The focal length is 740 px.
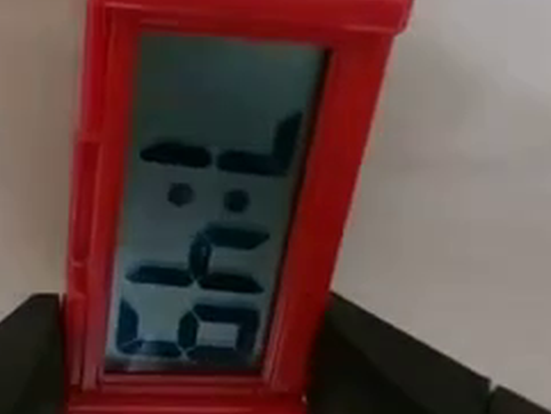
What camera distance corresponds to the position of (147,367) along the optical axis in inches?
4.01

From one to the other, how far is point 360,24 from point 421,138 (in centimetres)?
4.5

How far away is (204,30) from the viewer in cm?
8.2

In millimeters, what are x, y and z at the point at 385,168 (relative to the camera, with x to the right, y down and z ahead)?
(17, -6, 128)

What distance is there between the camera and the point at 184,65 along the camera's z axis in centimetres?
8.4

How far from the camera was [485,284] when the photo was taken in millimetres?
142

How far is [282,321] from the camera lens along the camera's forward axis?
100mm

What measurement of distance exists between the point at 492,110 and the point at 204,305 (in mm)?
58

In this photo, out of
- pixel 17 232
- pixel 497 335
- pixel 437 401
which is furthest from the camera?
pixel 497 335

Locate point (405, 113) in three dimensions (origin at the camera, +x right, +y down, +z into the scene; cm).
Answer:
(1.9, -1.5, 12.4)

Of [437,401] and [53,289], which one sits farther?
[53,289]

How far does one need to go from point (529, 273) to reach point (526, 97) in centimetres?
3.3

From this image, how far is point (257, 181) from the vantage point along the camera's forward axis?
0.093 meters

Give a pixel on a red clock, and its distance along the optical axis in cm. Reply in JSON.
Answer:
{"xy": [225, 202], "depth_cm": 9.3}

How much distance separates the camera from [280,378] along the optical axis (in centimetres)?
10.3

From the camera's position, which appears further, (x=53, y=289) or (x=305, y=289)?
(x=53, y=289)

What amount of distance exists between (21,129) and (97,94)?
0.034 meters

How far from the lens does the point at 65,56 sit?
108 millimetres
